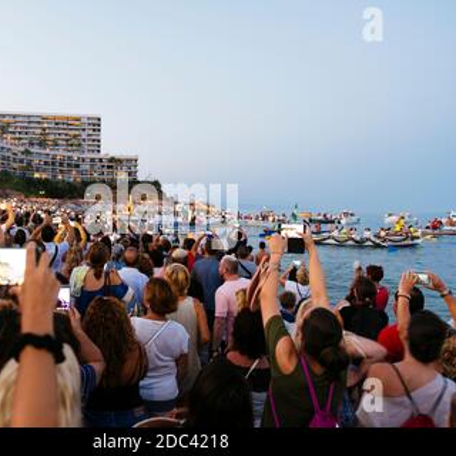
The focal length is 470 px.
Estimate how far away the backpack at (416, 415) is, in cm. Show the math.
Endpoints: (391, 364), (434, 426)
True size ≈ 36.8 cm
Size in pixels = √((434 − 391)² + (426 − 364)²) = 75 px
Distance from the camera = focal length × true size ÷ size in pixels = 470 × 36.8 ÷ 75 = 230.6 cm
